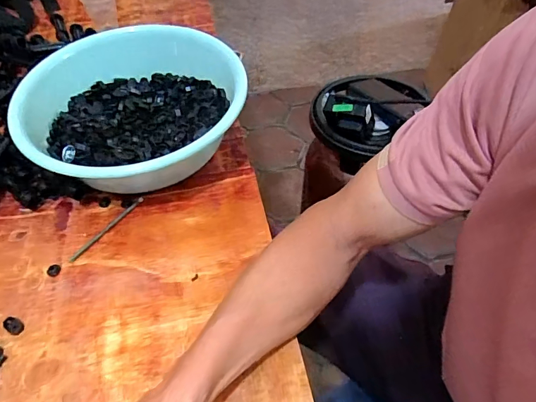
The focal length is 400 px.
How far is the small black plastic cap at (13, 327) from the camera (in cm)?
43.0
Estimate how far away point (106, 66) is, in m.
0.51
